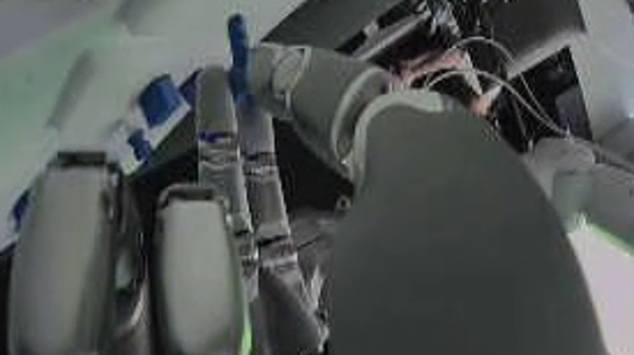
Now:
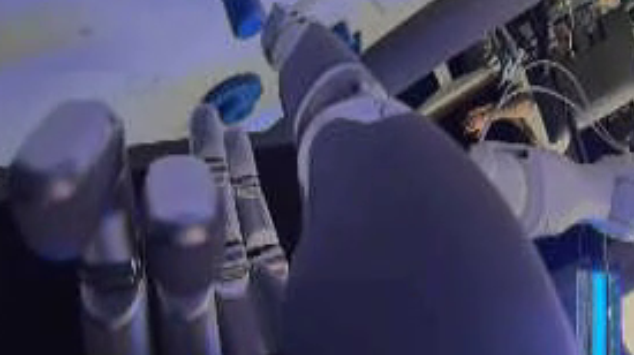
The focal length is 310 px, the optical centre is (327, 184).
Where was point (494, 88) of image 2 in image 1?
[424, 35]
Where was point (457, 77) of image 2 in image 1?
[385, 27]
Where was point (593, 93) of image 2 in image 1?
[526, 42]
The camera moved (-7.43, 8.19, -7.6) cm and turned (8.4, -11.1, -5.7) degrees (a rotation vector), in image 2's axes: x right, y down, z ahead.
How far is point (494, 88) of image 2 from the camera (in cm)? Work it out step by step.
In image 1: (424, 35)
Lens distortion: too large to triangulate
Estimated depth ≈ 153.2 cm
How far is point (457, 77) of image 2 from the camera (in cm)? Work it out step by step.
In image 1: (385, 27)
Lens distortion: too large to triangulate
Estimated depth ≈ 158.4 cm
